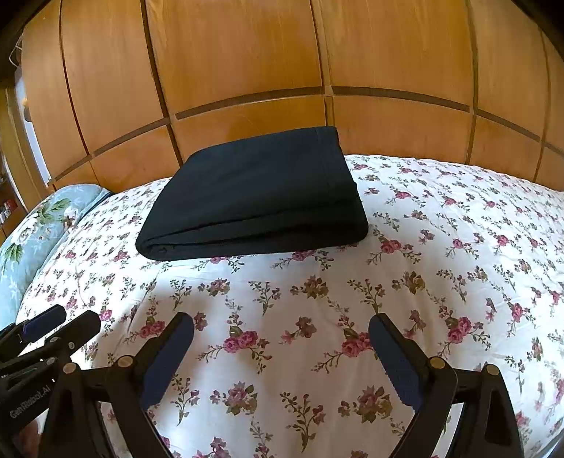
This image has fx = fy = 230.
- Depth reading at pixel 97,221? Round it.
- 42 cm
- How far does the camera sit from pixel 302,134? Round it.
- 34 cm
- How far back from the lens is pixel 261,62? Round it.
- 39 cm
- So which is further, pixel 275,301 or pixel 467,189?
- Pixel 467,189
